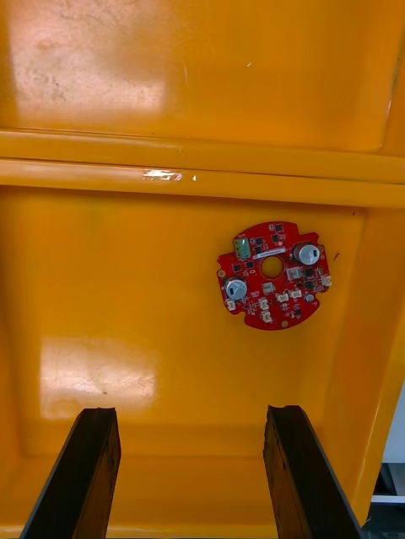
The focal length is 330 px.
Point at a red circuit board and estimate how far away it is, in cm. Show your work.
Location: (293, 296)
Endpoints: (220, 286), (328, 265)
Span in pixels = √((328 − 220)² + (286 − 265)²) = 110 px
Physical span ≈ 9.1 cm
Distance from the camera = focal length × physical span ÷ span in pixels = 330 × 9.1 ÷ 110 = 27.3 cm
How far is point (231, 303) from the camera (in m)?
0.270
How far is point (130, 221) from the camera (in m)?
0.265
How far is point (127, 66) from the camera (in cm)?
23.5
